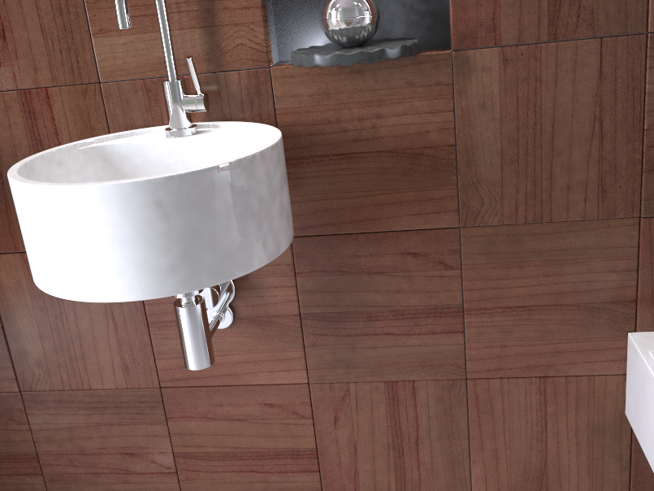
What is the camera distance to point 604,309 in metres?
1.34

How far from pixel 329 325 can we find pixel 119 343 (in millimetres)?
441

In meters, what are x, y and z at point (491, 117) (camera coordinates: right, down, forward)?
(0.29, -0.22, 1.24)

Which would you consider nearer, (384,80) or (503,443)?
(384,80)

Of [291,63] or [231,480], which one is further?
[231,480]

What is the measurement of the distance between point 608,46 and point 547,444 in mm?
779

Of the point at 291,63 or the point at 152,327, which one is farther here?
the point at 152,327

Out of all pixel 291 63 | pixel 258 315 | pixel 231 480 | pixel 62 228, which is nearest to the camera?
pixel 62 228

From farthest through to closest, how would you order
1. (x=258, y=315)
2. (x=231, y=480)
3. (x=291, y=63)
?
(x=231, y=480)
(x=258, y=315)
(x=291, y=63)

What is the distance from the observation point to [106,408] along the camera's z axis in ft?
5.10

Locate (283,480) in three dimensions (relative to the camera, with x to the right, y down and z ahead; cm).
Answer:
(-9, 51, 157)

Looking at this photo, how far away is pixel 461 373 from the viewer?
143cm

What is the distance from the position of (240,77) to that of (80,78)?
0.30 m

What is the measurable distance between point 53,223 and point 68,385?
0.69 metres

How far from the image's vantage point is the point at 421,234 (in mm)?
1333

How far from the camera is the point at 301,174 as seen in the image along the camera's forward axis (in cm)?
132

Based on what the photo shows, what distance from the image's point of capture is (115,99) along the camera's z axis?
51.6 inches

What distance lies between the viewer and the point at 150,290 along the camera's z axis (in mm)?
976

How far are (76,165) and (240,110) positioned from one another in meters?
0.30

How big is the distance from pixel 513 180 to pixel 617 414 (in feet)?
1.72

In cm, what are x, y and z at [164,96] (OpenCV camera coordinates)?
(-28, -26, 123)

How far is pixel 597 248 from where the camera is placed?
130 centimetres

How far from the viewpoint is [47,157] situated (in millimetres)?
1178
